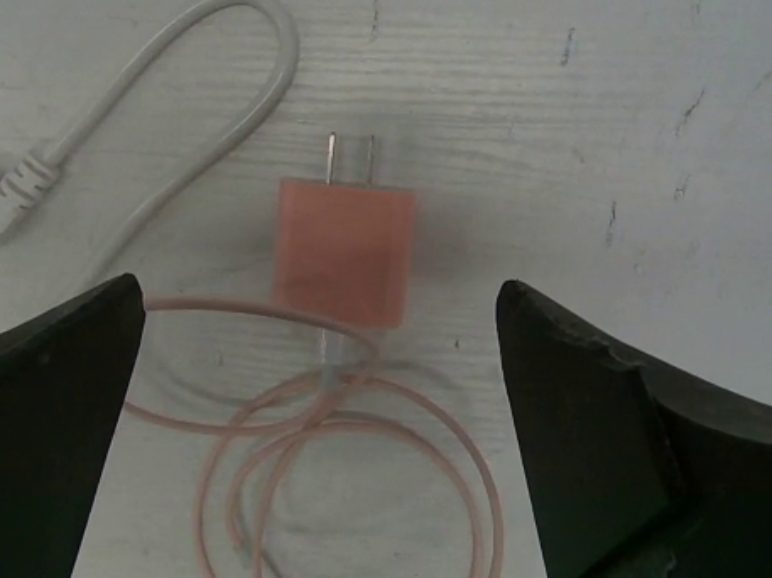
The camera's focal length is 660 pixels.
**Question:** How far does the hand need to go straight ahead to be even with the orange-pink plug? Reply in plain English.
**Answer:** The approach depth from the fingertips to the orange-pink plug is about 43 millimetres.

**Question:** To get my fingers lined up with the orange-pink plug, which way and how far do I move sideways? Reply in plain English.
**Answer:** Taken left-right from the claw, the orange-pink plug is located 5 millimetres to the right.

